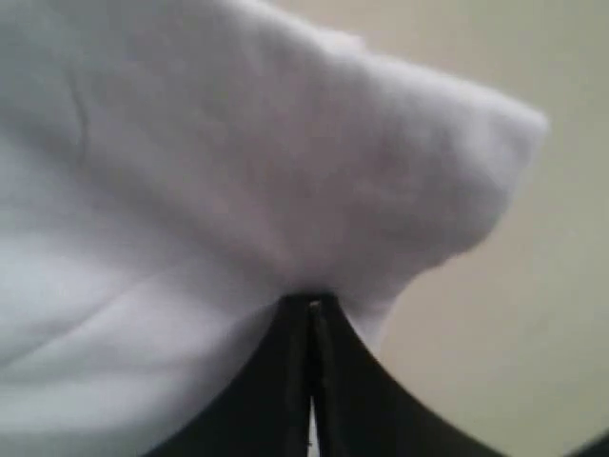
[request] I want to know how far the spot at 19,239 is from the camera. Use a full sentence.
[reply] The spot at 19,239 is at a depth of 10 cm.
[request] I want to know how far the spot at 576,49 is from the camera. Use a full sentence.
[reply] The spot at 576,49 is at a depth of 10 cm.
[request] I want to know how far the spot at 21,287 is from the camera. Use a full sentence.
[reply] The spot at 21,287 is at a depth of 10 cm.
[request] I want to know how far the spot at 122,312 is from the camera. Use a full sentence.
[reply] The spot at 122,312 is at a depth of 11 cm.
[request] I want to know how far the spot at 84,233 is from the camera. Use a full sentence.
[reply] The spot at 84,233 is at a depth of 10 cm.
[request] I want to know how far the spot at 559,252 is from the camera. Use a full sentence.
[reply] The spot at 559,252 is at a depth of 13 cm.
